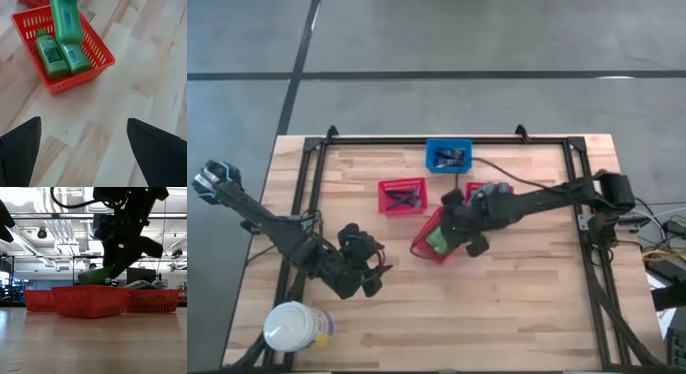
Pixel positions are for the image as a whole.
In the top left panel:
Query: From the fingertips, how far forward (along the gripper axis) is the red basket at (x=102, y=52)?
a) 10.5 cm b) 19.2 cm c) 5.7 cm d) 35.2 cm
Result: b)
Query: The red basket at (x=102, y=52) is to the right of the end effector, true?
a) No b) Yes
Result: b)
